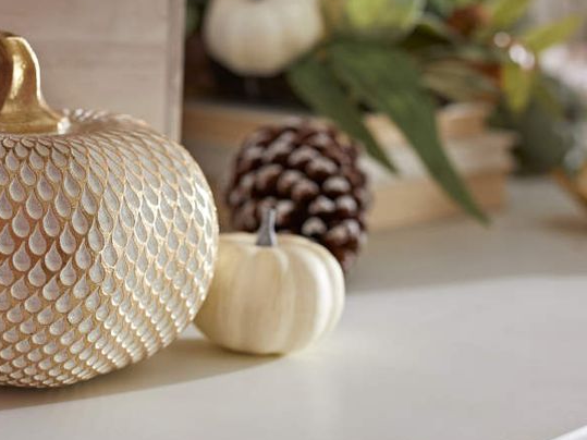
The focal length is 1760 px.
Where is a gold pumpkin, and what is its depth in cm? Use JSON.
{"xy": [11, 237], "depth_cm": 72.4}
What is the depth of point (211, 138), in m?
1.07
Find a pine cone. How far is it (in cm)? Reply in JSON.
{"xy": [303, 185], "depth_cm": 92.3}
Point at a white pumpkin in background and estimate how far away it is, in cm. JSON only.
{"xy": [271, 292], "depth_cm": 80.0}
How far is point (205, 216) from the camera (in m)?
0.77
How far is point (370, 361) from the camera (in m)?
0.81
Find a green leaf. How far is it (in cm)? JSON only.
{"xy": [403, 108], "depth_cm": 102.2}
